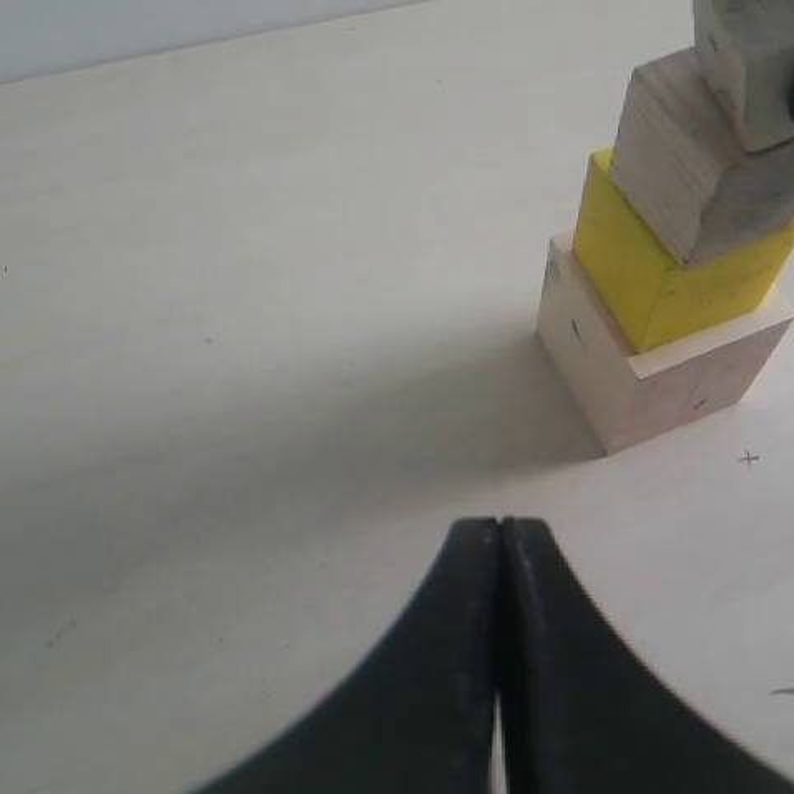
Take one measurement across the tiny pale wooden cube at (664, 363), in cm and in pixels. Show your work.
Physical size ≈ 10.6 cm
Edge pixels: (539, 329), (749, 386)
Apparent size = √((749 - 539)² + (386 - 329)²) = 218 px
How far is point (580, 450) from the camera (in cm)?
39.9
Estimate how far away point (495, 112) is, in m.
0.519
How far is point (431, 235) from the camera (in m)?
0.465
